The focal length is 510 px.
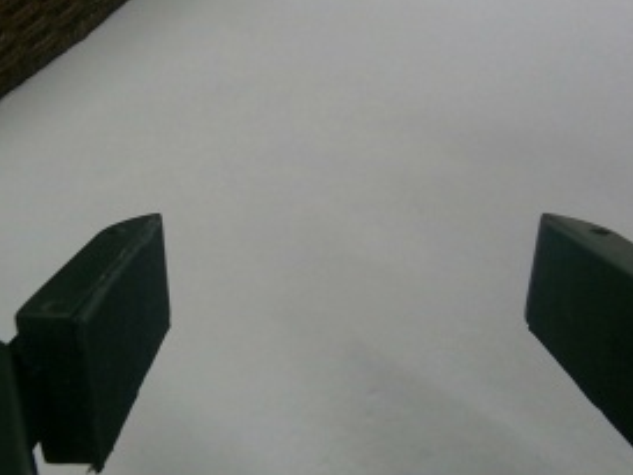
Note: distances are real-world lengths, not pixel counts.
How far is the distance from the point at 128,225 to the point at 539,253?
0.078 metres

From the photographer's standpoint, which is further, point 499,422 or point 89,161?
point 89,161

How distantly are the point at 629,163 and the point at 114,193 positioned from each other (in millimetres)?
228

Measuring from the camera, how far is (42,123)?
30.0 cm

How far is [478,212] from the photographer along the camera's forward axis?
0.195m

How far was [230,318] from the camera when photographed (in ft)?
0.650

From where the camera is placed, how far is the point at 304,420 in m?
0.171

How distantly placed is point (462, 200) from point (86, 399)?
0.164m

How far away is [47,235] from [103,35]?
0.167 metres

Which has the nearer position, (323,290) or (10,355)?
(10,355)

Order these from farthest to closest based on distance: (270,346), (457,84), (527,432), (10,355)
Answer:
(457,84)
(270,346)
(527,432)
(10,355)

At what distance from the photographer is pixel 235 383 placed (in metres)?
0.183

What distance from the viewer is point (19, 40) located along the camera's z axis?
1.039ft

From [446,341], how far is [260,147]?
0.419 feet

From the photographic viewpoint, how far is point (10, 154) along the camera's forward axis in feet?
0.957

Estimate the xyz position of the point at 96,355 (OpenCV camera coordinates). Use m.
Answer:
(-0.030, 0.016, 0.068)

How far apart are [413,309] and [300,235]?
0.057 metres

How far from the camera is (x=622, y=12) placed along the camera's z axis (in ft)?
0.756

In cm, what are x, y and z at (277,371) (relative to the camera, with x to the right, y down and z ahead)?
(-1.4, 4.8, 18.2)

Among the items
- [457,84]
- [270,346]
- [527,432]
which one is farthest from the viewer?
[457,84]

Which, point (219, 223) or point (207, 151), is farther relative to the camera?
point (207, 151)

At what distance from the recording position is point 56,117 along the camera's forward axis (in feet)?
0.984

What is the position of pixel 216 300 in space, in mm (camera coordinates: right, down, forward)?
(-40, 25, 204)
